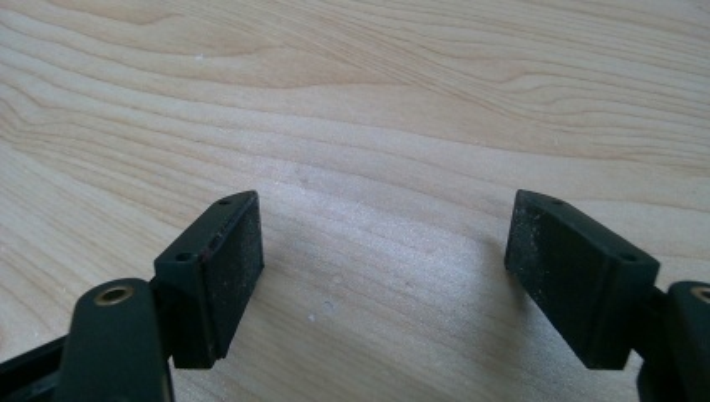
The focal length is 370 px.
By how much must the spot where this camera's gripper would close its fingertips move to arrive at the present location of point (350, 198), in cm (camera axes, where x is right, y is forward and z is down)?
(-1.0, 0.6, -0.7)

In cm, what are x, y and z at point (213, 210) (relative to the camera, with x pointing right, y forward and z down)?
(-3.1, 8.1, 0.2)

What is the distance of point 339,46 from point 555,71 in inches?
3.42

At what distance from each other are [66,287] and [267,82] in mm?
95

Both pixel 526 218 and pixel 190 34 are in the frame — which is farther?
pixel 190 34

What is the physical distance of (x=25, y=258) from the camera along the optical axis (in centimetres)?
11.1

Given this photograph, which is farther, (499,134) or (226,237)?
(499,134)

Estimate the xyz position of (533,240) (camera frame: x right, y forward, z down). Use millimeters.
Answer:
(41, 82, 9)

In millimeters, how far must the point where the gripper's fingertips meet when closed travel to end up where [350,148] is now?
31

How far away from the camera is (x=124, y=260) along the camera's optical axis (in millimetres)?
110

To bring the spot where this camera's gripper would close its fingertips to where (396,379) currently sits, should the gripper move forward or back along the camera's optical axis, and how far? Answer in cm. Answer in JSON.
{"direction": "back", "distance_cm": 1.8}

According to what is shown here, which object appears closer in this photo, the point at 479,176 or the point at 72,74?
the point at 479,176

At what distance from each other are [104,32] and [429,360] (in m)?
0.18

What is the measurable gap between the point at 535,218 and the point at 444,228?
3.4 cm

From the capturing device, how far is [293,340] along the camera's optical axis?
0.10 m

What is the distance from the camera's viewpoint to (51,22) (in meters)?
0.16

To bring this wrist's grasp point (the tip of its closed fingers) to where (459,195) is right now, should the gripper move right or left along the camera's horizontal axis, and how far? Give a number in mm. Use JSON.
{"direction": "right", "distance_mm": 25}

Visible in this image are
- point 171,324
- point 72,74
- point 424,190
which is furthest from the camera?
point 72,74

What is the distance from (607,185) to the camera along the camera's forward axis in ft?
0.39

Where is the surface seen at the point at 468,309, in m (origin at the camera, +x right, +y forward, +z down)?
(0.032, 0.102, 0.031)

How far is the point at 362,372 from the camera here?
0.10 metres

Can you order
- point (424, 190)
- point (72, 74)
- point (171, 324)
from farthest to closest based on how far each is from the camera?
point (72, 74) → point (424, 190) → point (171, 324)

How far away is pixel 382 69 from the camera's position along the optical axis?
144mm

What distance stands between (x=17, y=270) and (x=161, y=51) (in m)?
0.10

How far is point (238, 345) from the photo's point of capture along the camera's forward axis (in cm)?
9.9

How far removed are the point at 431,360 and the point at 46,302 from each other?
0.363ft

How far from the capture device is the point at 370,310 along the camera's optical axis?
0.336ft
